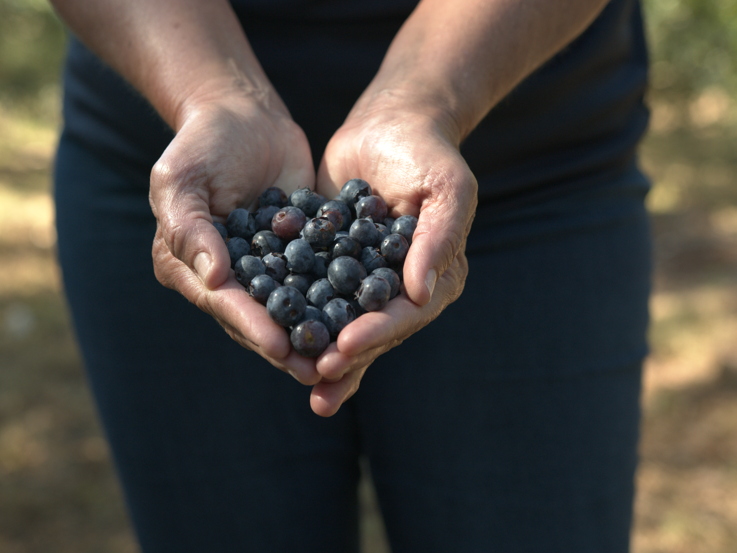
Operator: Under 500 mm from the camera, the point at [624, 298]?
Robot: No
Operator: How far does the camera sit from the point at [148, 369]?
Robot: 763 mm
Operator: What depth would a depth sensor at the camera report for the dark pants?
Robot: 725 mm
Operator: How far from the camera would you say the point at [529, 243] is?
Robot: 721 mm
Operator: What's the distance from my viewpoint to the point at [219, 414]?
Robot: 759 mm
